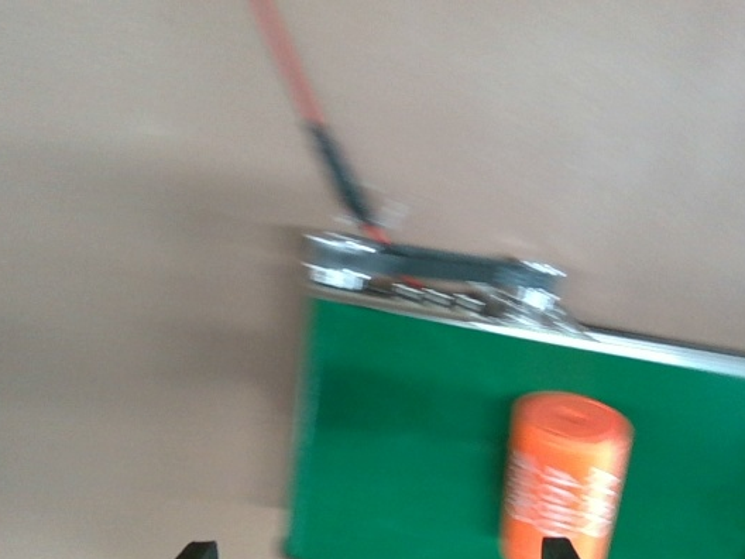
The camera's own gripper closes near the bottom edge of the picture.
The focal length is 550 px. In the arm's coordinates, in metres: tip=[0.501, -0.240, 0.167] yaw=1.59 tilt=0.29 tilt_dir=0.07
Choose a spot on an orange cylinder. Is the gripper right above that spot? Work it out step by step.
Orange cylinder: at (569, 455)
Spot straight below the gripper: (392, 391)
Gap right in the image ≈ 0.077 m
Gap up in the image ≈ -0.015 m
Image right, in the arm's axes = (cos(yaw), sin(yaw)) = (cos(1.59), sin(1.59)) = (-0.019, 1.000)
Image up, in the arm's axes = (-sin(yaw), cos(yaw)) = (-1.000, -0.019)
Move = gap right × image right + gap up × image up = 0.077 × (-0.019, 1.000) + (-0.015) × (-1.000, -0.019) = (0.014, 0.077) m
Target = tip + move = (0.501, -0.240) + (0.014, 0.077) = (0.515, -0.163) m
Length of the move = √(0.014² + 0.077²) = 0.078 m
Lined up (within 0.02 m)? 0.078 ≥ 0.02, so no
